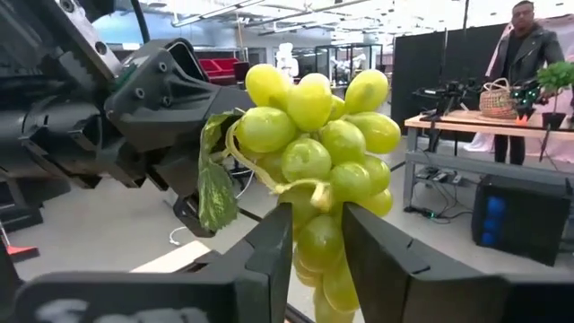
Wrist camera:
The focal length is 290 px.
what's the gap in depth from pixel (47, 92) to pixel (100, 208)
(Unit: metres) Answer: Pixel (100, 208) is 2.815 m farther back.
what's the gap in depth from the grapes near (313, 153) to pixel (457, 219)
(Unit: metres) Answer: Pixel (457, 219) is 2.330 m farther back.
what's the gap in depth from pixel (519, 204) to pixel (126, 235)
(Unit: metres) Answer: Pixel (126, 235) is 0.572 m farther back.
how far away is pixel (253, 247) from the camera in this shot
(Unit: metres) Answer: Approximately 0.069 m.
Checking: how far is pixel (372, 289) from my camera right now? (Unit: metres) Answer: The camera is 0.076 m from pixel (372, 289).
